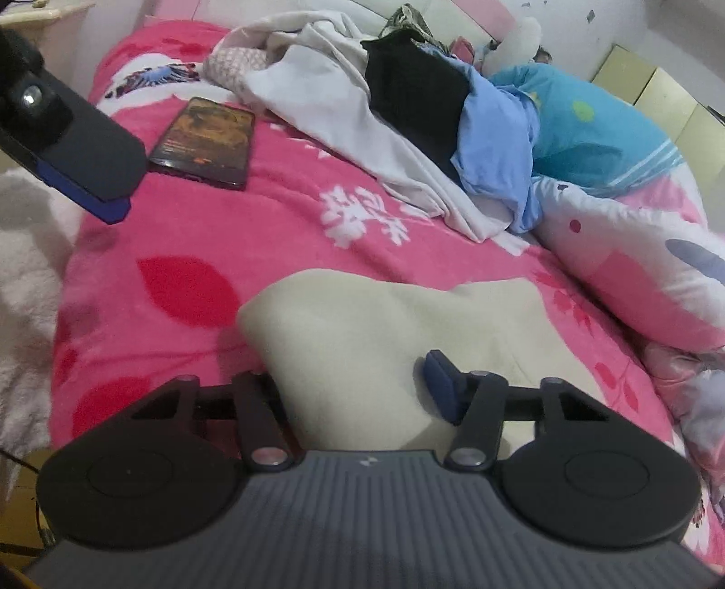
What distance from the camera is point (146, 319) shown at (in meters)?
0.142

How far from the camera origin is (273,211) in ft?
0.793

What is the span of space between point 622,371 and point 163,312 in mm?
538

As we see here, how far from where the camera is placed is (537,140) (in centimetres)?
51.9

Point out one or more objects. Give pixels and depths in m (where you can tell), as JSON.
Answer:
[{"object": "cream garment", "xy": [385, 326]}, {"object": "pink blanket", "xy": [190, 236], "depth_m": 0.192}]

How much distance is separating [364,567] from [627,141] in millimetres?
771

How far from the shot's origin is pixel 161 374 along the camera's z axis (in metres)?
0.129

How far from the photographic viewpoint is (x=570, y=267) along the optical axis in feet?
1.596

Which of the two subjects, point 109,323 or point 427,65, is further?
point 427,65

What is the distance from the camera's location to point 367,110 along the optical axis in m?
0.340

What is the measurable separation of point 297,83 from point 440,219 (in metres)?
0.229

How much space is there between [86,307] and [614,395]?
0.505 meters

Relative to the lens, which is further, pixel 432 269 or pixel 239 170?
pixel 432 269

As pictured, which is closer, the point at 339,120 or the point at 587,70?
the point at 339,120

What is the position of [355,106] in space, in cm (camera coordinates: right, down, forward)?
(-1.5, -19.2, 33.9)

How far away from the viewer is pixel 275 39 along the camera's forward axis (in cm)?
37.1

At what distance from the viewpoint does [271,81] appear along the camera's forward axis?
13.25 inches

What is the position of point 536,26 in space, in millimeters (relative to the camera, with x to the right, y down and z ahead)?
(590, -896, 834)
